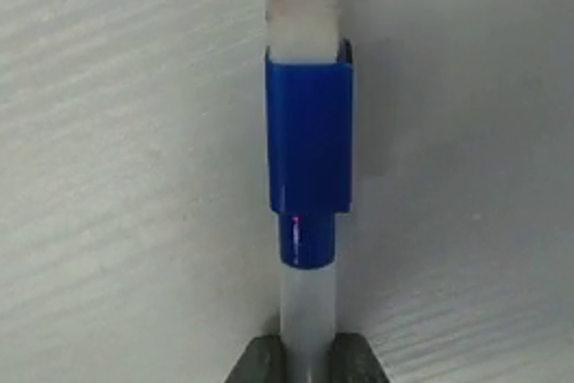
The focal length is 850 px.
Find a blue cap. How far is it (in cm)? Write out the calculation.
Position in the image: (309, 94)
Edges: (268, 155), (351, 155)
Apparent size = 351 - 268 = 83 px
Physical size ~ 1.2 cm
Distance = focal length * physical size / apparent size = 850 * 1.2 / 83 = 12.3 cm
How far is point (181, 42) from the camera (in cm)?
12.3
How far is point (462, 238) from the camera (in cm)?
13.8
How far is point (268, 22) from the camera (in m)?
0.12
